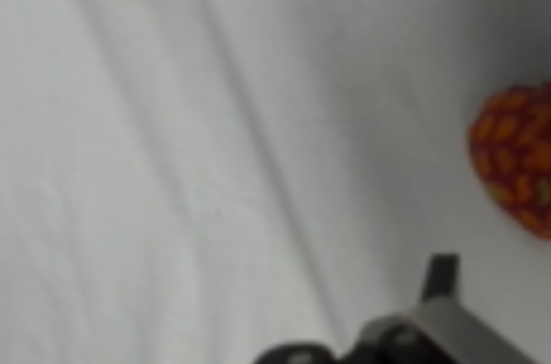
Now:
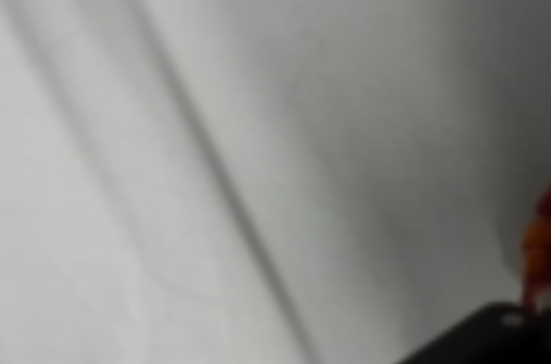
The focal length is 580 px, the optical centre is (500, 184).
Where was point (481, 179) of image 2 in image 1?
[474, 122]
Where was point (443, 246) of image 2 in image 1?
[440, 173]
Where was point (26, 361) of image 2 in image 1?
[100, 242]
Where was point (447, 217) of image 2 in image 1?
[445, 151]
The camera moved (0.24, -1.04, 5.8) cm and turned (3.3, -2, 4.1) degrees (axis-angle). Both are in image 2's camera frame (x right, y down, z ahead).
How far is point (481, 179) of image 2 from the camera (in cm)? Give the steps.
In image 1: (474, 122)
Lens distortion: small
Corrected for the turn = (474, 122) rotated by (-3.3, 2, -4.1) degrees = (491, 157)
Shift in y = 157 - 179 = -22 px
Pixels from centre = 157 - 184 = -27 px
Depth = (focal length * move down - pixels from centre * move ahead) / shift = (580 * (-1.04) - (-27) * 5.8) / (-22) = (-603.2 - (-156.6)) / (-22) = -446.6 / (-22) = 20.3 cm
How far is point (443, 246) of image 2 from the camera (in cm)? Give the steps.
In image 1: (440, 173)
Lens distortion: small
Corrected for the turn = (440, 173) rotated by (-3.3, 2, -4.1) degrees = (461, 210)
Shift in y = 210 - 246 = -36 px
Pixels from centre = 210 - 184 = 26 px
Depth = (focal length * move down - pixels from centre * move ahead) / shift = (580 * (-1.04) - 26 * 5.8) / (-36) = (-603.2 - 150.8) / (-36) = -754 / (-36) = 20.9 cm
